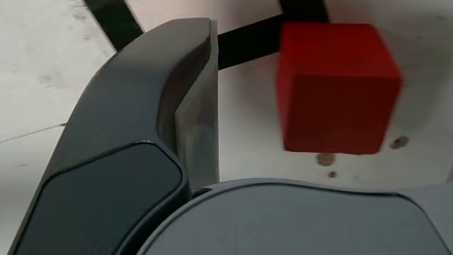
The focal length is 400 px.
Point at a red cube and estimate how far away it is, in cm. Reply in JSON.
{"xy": [339, 85], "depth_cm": 14.0}
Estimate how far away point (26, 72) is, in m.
0.204
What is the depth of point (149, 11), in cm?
17.9
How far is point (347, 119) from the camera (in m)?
0.148
